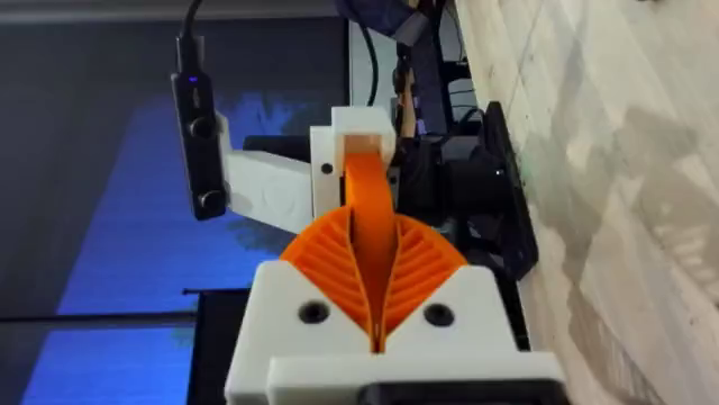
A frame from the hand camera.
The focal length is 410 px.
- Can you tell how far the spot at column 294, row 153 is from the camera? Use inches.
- 15.0 inches
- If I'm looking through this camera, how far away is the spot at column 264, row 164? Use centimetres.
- 32.8 centimetres
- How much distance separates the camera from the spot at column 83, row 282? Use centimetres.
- 277.4 centimetres
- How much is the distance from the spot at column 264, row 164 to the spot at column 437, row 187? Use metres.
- 0.174 metres
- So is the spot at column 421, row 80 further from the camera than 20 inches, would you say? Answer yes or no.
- yes
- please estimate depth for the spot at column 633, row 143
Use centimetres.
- 25.1 centimetres
